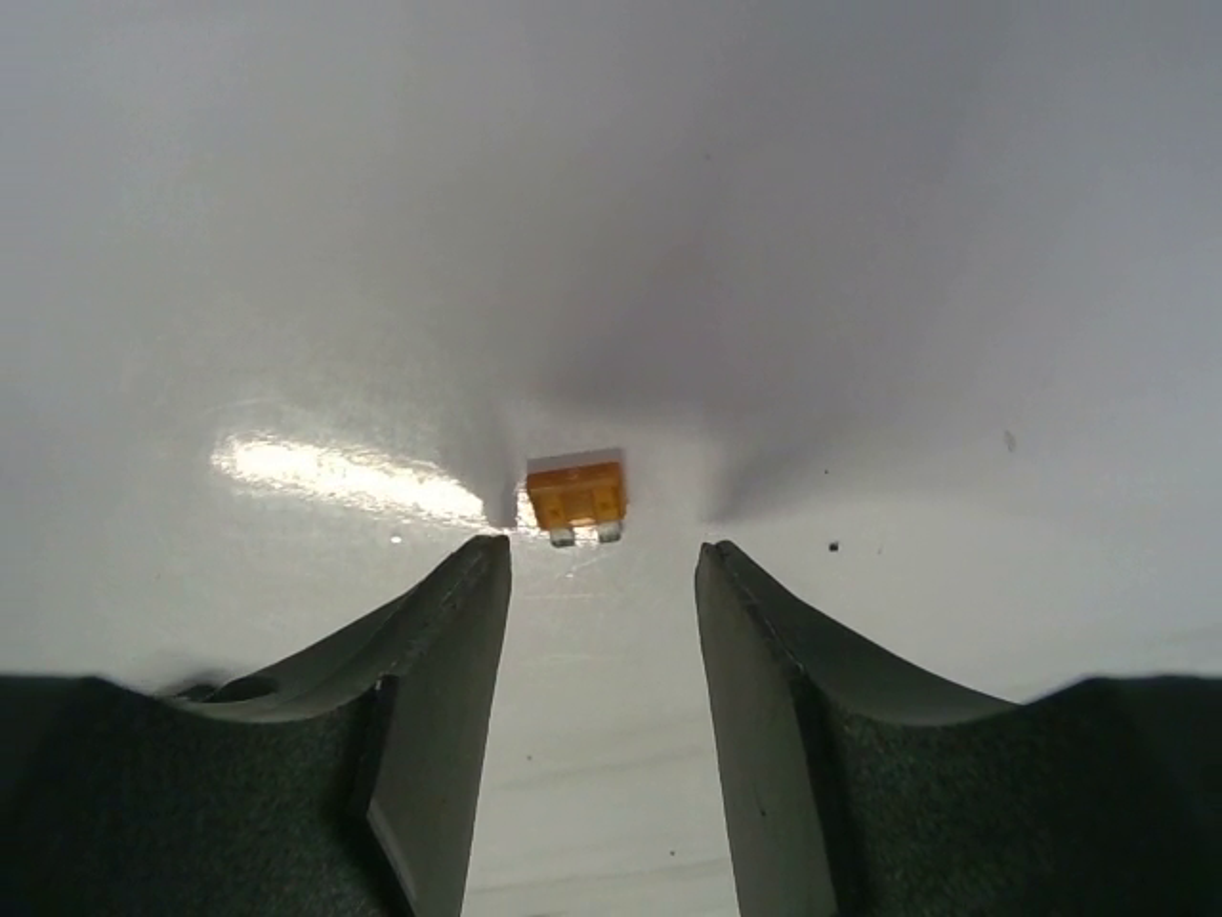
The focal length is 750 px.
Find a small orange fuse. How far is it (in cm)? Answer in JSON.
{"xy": [569, 497], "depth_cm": 14.8}
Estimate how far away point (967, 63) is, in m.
0.12
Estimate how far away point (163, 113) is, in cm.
11.2
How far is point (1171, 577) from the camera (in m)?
0.18
